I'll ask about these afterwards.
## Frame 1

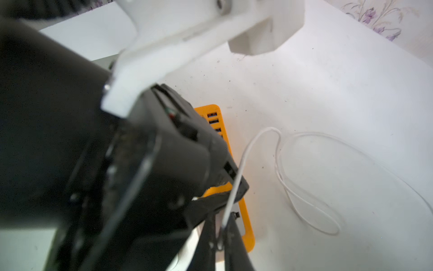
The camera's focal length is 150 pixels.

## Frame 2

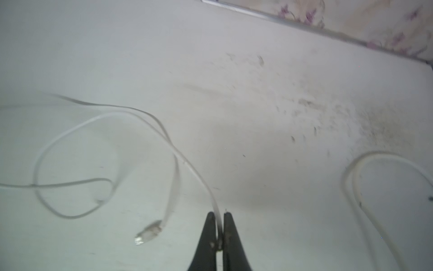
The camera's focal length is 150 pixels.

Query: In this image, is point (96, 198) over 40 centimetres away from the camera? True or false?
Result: false
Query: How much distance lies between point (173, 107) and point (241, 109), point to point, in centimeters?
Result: 10.1
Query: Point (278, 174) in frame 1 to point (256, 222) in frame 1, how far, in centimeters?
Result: 6.3
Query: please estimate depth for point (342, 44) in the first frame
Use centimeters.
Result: 30.7
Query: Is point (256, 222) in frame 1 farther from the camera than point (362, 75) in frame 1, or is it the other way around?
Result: point (362, 75) in frame 1
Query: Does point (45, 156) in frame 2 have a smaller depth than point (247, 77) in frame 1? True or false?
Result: true
